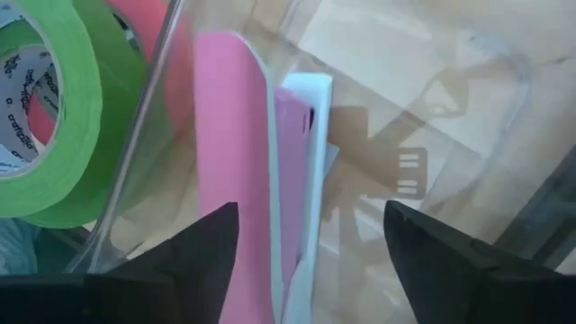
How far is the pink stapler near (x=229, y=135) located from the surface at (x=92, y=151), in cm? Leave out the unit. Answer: 7.5
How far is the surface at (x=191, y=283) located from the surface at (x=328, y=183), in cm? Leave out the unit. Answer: 13.5
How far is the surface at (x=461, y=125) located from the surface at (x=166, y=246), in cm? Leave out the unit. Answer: 17.1
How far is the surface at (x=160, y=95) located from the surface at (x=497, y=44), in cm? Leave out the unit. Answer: 19.4
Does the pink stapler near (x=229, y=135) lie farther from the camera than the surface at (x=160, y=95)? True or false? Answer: false
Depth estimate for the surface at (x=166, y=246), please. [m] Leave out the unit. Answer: 0.069
